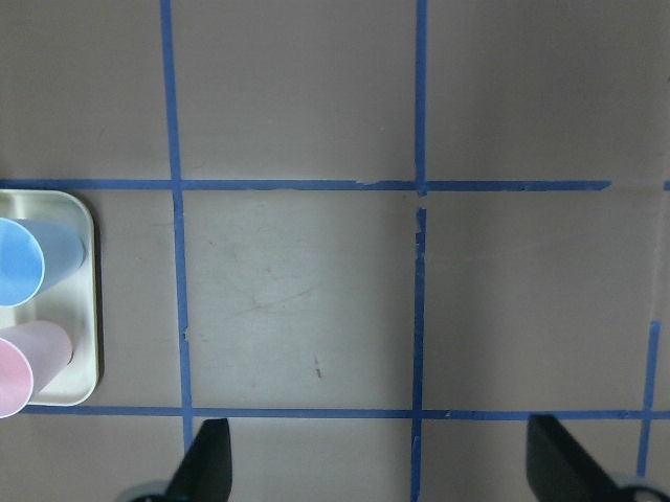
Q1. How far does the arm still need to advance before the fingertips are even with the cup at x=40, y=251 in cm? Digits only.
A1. 24.5

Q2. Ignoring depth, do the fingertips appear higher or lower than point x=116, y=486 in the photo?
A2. higher

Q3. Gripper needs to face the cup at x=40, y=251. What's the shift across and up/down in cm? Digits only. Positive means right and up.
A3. (-26.1, 3.1)

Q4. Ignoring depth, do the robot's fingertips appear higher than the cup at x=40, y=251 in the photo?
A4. no

